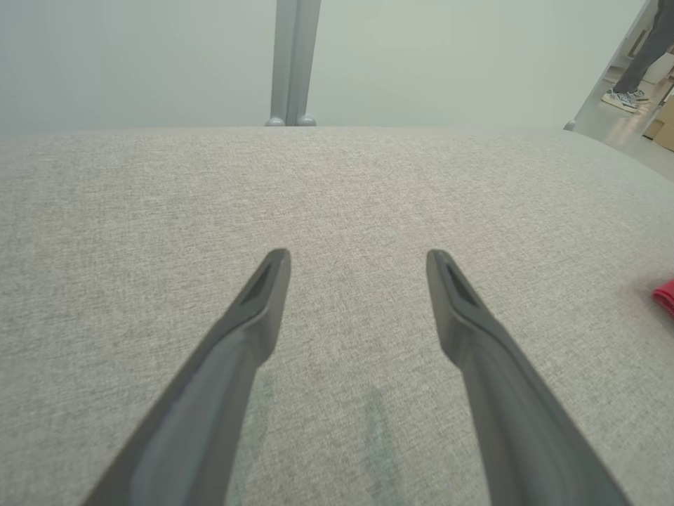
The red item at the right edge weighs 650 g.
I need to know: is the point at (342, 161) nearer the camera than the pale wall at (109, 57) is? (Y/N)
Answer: Y
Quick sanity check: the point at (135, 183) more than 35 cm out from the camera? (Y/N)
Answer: N
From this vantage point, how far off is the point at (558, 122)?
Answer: 104.7 cm
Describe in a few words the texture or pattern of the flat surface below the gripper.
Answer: Fine, mottled, fabric-like speckle
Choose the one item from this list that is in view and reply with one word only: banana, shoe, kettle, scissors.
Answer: Shoe
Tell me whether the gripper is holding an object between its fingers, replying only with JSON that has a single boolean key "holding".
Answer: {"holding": false}
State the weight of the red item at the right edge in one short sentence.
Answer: The red item weighs 650 g.
